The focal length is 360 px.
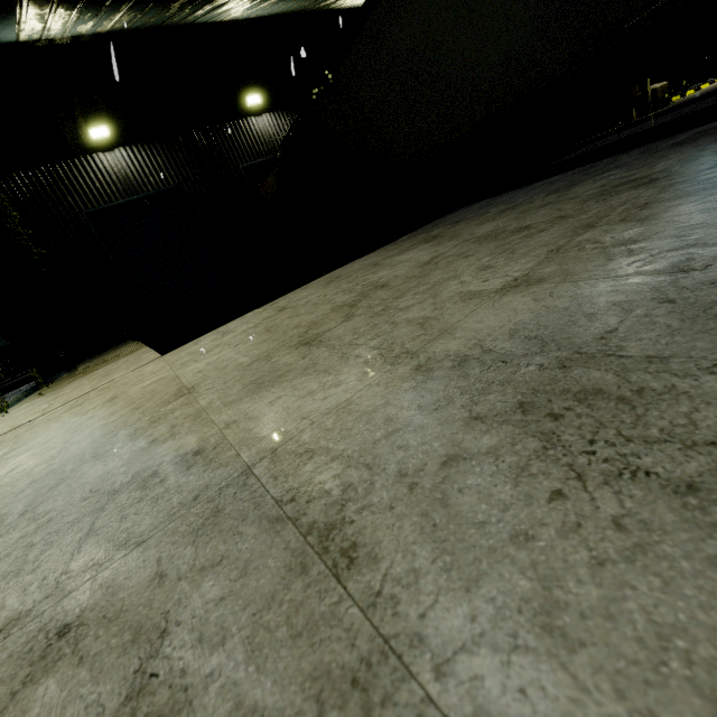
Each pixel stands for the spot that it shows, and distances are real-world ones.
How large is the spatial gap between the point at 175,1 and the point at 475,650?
1158cm

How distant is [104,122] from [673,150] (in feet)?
44.1

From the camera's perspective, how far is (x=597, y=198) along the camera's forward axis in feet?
8.14

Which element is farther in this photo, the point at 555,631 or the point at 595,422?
the point at 595,422

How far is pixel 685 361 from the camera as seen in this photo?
71 centimetres

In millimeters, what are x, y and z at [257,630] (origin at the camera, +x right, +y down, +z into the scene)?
(-157, 420, 554)

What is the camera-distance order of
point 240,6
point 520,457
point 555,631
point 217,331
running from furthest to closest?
point 240,6, point 217,331, point 520,457, point 555,631

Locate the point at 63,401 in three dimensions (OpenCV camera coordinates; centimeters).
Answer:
(-322, 47, 391)

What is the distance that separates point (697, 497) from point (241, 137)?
14.9 m

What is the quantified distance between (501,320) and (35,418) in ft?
14.8

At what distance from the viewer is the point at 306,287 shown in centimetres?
475

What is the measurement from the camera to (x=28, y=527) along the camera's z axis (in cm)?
125

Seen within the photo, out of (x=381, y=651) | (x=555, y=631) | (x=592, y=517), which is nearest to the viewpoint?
(x=555, y=631)

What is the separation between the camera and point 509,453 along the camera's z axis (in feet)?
2.23

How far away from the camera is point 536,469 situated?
0.62 meters

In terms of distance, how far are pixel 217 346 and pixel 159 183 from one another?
10887 millimetres

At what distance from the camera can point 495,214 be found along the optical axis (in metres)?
3.85

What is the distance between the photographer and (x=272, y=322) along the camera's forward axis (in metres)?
3.22

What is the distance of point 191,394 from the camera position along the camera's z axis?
2023 millimetres

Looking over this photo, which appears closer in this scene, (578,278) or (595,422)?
(595,422)

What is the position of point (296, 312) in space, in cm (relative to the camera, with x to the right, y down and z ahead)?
(-56, -42, 321)

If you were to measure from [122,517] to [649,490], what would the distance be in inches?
49.6

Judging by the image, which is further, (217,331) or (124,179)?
(124,179)
